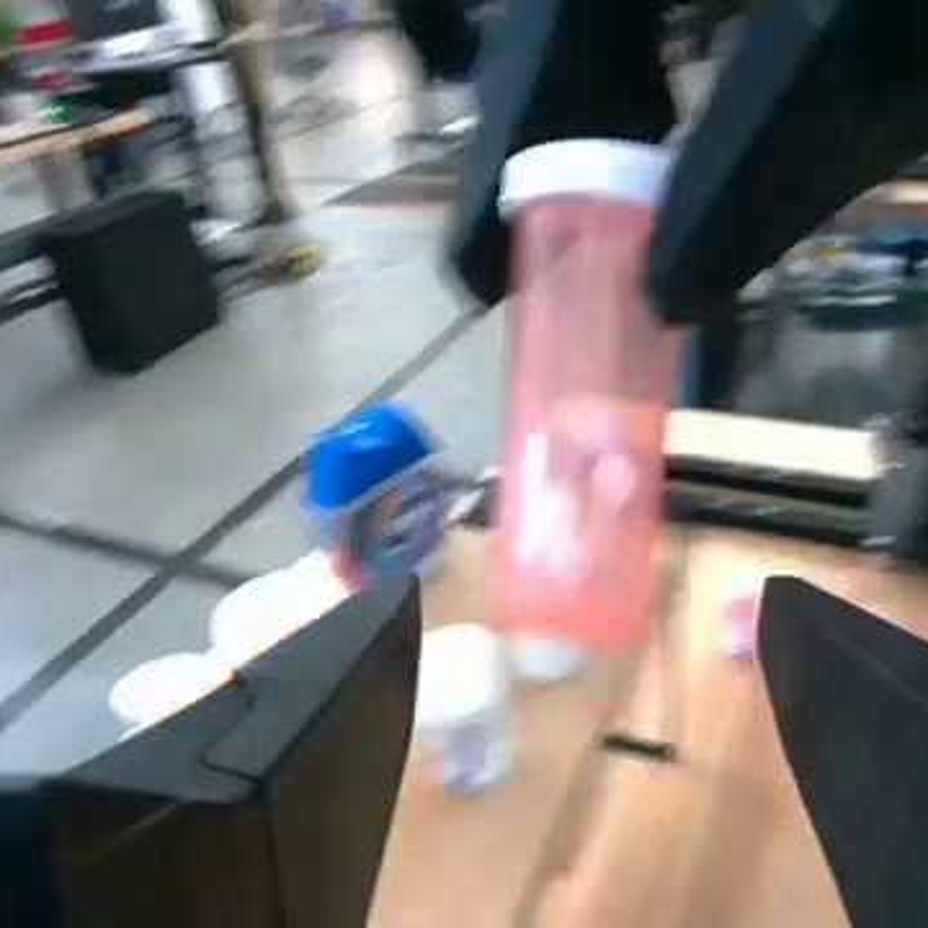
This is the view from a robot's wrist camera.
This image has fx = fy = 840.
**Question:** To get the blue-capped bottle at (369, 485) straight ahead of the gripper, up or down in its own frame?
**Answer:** Go down.

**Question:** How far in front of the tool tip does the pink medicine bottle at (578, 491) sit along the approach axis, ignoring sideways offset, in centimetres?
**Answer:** 2.7 cm along the approach axis.

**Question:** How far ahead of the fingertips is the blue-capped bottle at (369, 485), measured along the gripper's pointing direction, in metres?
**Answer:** Around 0.272 m forward.

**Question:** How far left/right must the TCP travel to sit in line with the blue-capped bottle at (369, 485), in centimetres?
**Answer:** Looks like 8.7 cm to the left.

